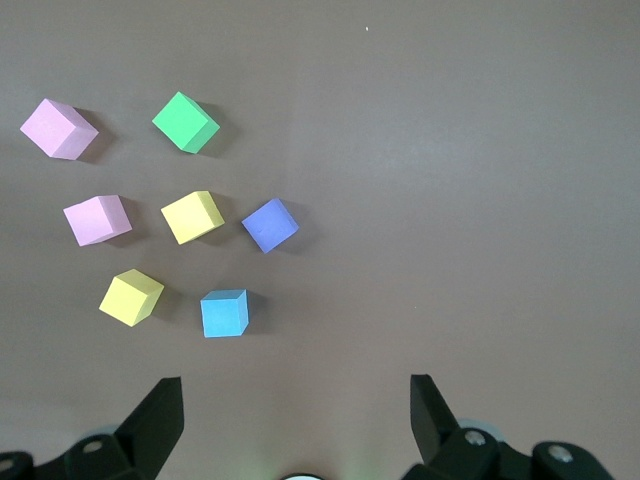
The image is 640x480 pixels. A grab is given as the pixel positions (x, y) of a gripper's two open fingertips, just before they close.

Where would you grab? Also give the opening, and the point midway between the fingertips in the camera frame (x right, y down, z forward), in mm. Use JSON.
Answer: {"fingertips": [[252, 243], [299, 215]], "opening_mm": 88, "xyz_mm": [-73, -19, 613]}

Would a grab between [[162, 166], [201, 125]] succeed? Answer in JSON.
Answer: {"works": false, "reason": "finger_hits_object"}

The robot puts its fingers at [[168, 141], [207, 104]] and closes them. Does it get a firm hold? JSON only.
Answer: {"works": true}

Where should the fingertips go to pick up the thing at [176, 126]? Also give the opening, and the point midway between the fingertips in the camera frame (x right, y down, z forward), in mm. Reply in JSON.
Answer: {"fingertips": [[168, 144], [209, 103]], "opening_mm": 89, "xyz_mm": [-205, -181, 593]}

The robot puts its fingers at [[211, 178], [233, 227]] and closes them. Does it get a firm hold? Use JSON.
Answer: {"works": false, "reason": "misses"}

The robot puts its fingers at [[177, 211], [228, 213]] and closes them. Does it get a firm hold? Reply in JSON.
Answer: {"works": false, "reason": "finger_hits_object"}

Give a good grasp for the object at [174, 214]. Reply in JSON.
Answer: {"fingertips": [[190, 243], [194, 188]]}

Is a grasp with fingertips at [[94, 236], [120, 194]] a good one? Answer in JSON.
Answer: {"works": false, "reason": "finger_hits_object"}

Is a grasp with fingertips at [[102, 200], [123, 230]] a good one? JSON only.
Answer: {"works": false, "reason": "too_narrow"}

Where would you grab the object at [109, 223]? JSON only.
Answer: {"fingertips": [[99, 192], [102, 245]]}

